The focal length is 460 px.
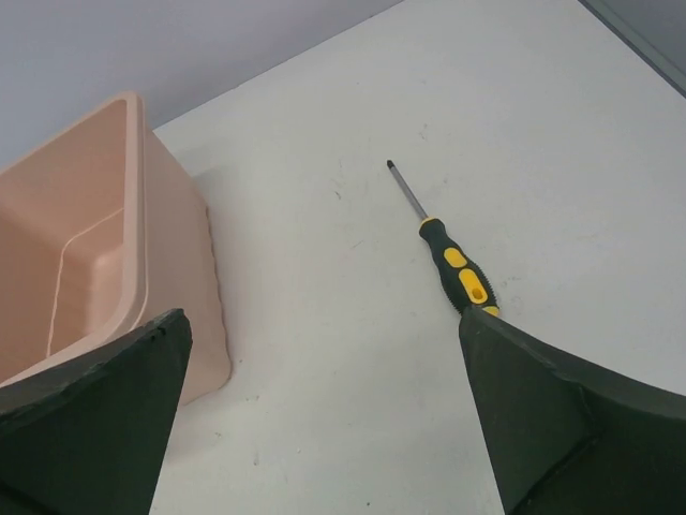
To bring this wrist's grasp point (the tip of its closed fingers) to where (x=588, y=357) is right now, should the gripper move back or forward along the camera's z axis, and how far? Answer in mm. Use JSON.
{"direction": "forward", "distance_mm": 140}

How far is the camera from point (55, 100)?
26.26 inches

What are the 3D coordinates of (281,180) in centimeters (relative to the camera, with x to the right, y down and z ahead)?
(-6.7, -8.3, 50.0)

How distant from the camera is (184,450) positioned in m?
0.366

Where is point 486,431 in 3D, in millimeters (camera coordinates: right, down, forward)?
(40, 49, 130)

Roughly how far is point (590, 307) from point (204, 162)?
0.458 meters

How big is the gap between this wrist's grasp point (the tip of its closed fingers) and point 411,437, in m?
0.191

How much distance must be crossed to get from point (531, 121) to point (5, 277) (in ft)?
1.692

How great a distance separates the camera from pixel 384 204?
16.70 inches

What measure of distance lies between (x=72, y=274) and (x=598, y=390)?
1.873ft

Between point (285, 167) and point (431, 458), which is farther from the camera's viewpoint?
point (285, 167)

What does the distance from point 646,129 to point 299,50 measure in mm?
474

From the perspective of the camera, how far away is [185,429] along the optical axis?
375mm

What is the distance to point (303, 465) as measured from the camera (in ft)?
1.059

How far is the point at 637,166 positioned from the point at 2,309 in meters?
0.553

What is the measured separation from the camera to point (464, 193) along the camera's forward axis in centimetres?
39.4

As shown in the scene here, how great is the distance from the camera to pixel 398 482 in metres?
0.293

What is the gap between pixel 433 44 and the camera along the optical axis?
1.736 ft

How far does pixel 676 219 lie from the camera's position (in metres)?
0.313

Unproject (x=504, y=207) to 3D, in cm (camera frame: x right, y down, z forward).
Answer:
(12.8, -4.0, 37.2)

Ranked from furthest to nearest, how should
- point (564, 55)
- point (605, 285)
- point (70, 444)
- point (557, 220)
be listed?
point (564, 55), point (557, 220), point (605, 285), point (70, 444)

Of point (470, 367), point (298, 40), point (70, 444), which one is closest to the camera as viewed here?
point (70, 444)

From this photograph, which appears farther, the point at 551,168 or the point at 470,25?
the point at 470,25

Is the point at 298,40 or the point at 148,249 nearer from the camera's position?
the point at 148,249

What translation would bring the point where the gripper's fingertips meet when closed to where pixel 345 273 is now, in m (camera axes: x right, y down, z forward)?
(0.007, -0.006, 0.250)

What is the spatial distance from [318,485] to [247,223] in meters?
0.269

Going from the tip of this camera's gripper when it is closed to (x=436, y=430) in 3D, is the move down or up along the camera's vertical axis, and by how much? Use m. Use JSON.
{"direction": "down", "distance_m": 0.093}
